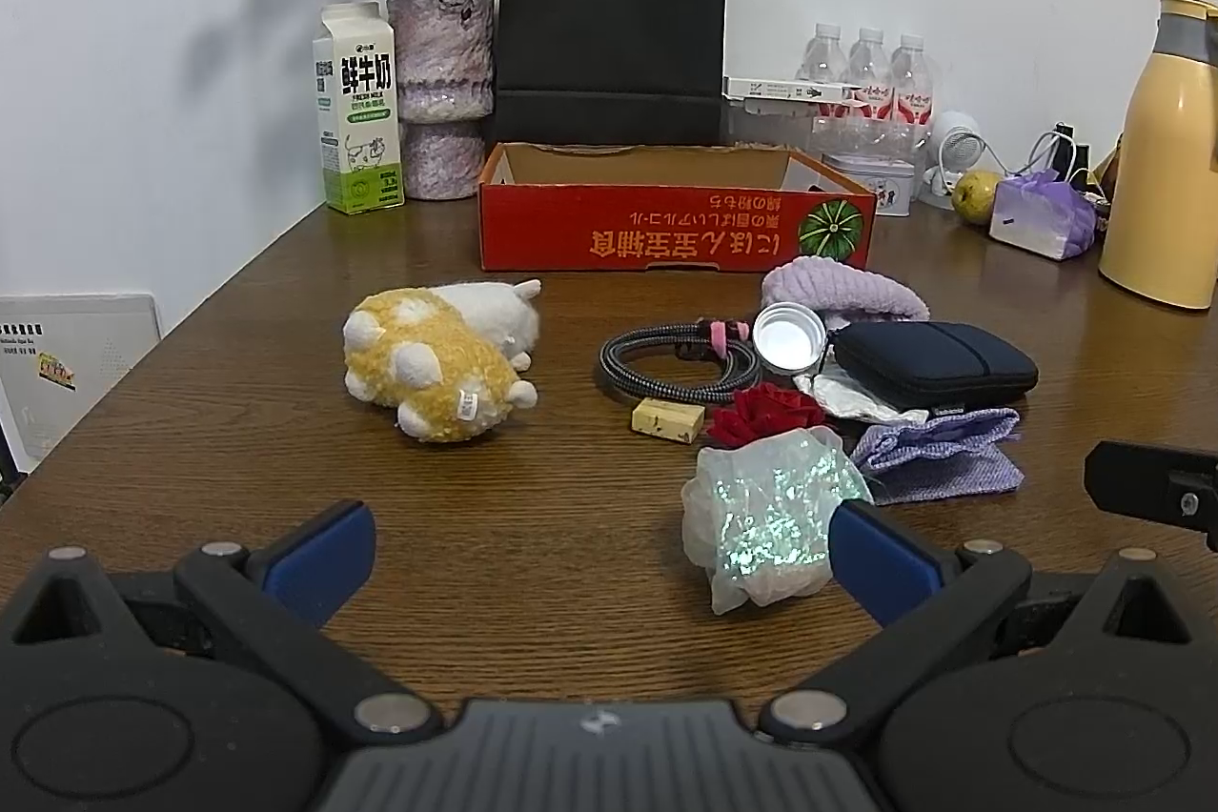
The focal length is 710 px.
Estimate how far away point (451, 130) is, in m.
0.777
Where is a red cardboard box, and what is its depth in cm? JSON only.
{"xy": [556, 209], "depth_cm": 54.7}
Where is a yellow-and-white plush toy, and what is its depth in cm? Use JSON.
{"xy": [413, 351], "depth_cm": 31.0}
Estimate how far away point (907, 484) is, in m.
0.298
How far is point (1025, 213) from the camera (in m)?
0.689
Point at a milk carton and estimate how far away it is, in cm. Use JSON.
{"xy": [355, 50], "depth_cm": 68.7}
